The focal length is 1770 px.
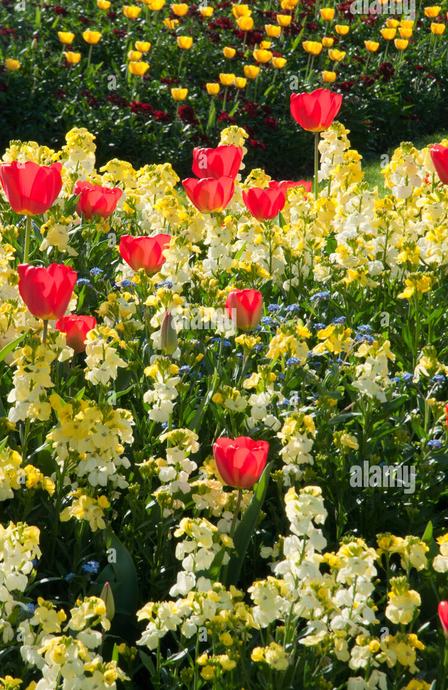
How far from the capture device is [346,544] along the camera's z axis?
3.73 meters

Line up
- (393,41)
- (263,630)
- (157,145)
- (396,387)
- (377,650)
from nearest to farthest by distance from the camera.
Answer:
(377,650), (263,630), (396,387), (157,145), (393,41)

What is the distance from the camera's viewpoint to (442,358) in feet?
20.5

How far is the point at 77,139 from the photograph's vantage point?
797cm

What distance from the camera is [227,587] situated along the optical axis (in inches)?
175

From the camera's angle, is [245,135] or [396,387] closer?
[396,387]

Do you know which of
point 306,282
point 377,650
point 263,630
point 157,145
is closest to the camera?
point 377,650

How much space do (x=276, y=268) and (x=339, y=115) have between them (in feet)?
30.8

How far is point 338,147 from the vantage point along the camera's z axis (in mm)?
8039

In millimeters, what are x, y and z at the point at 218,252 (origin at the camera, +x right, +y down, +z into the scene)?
(-21, -348, 6657)

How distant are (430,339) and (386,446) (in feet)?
3.20

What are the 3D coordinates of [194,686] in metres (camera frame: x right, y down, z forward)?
(-0.06, 0.74, 3.84)

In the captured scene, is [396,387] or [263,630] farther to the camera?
[396,387]

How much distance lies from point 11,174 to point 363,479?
1.53 meters

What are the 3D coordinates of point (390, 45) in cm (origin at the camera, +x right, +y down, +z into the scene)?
(176, -317, 1876)

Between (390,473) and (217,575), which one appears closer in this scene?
(217,575)

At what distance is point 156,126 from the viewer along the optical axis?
14.5 metres

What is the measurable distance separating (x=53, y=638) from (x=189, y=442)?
3.89ft

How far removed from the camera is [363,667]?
390cm

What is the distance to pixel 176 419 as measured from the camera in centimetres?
557

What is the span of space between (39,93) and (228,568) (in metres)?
10.8

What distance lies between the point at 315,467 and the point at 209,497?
24.3 inches

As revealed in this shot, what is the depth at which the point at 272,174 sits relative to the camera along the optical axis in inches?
589
